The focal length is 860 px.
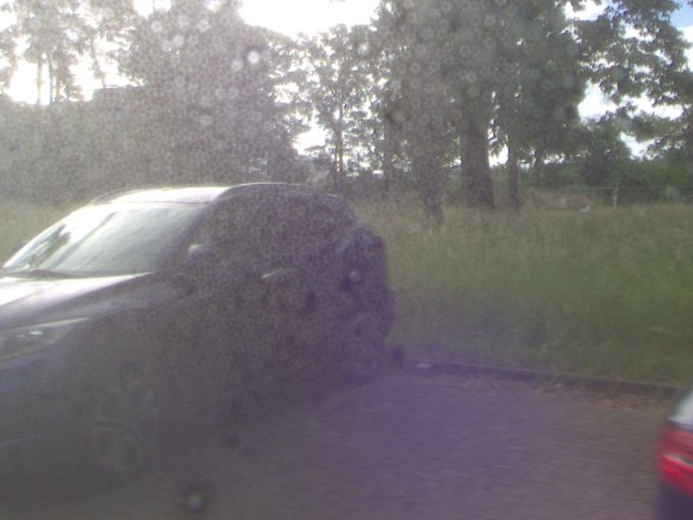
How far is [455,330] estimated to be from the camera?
8.08 meters

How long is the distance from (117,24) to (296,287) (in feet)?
194

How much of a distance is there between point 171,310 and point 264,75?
5758cm

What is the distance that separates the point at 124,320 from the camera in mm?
4677

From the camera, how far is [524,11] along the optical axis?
96.4ft

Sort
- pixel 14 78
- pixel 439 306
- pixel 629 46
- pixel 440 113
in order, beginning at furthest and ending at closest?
1. pixel 14 78
2. pixel 629 46
3. pixel 440 113
4. pixel 439 306

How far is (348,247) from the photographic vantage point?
6.79m

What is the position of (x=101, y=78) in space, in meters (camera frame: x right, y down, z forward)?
(-18.03, -12.80, 62.18)

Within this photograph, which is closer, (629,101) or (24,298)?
(24,298)

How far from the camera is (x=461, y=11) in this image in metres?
23.1

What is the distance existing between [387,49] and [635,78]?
10887 mm

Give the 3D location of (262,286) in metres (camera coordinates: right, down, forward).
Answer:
(-0.56, 0.16, 5.75)

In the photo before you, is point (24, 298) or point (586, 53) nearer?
point (24, 298)

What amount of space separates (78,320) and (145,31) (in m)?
61.4

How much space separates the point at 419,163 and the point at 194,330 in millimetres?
19965

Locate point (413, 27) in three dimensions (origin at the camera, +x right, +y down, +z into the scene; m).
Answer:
(1.82, -6.12, 23.37)

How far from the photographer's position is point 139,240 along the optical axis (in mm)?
6703

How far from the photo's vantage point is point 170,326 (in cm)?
498

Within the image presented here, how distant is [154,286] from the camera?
197 inches

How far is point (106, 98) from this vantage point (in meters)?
73.4

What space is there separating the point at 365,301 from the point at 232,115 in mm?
53591

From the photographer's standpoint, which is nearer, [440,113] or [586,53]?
[440,113]

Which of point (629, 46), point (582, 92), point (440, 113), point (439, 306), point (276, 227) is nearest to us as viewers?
point (276, 227)
